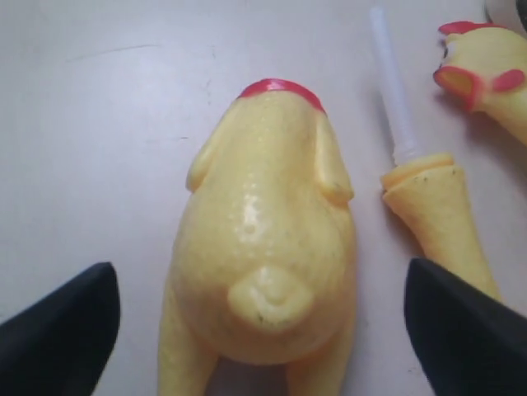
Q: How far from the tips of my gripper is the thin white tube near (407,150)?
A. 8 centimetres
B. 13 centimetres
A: B. 13 centimetres
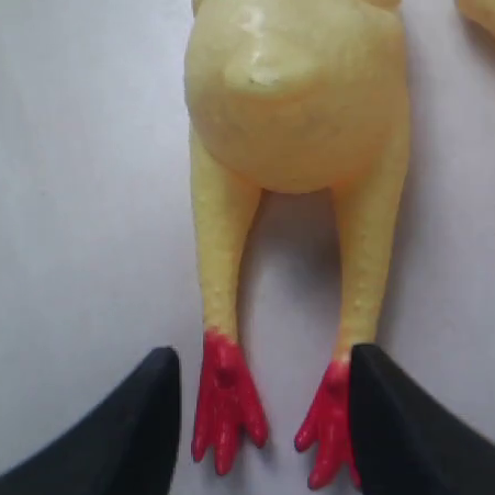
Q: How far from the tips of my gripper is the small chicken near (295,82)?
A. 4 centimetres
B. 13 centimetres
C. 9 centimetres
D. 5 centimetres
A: C. 9 centimetres
